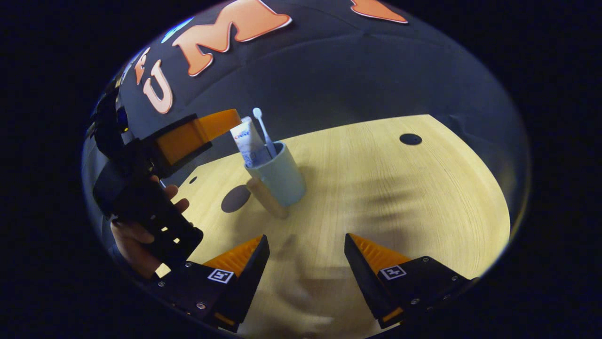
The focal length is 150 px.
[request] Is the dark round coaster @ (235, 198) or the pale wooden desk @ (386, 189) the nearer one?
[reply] the pale wooden desk
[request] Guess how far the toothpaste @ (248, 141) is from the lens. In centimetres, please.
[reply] roughly 20.9 centimetres
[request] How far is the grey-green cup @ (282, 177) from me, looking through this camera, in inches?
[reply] roughly 8.8 inches
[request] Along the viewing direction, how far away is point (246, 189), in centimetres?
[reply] roughly 35.1 centimetres
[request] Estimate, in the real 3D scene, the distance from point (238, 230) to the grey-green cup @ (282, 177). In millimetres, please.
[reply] roughly 149 millimetres
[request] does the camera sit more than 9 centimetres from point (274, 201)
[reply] yes
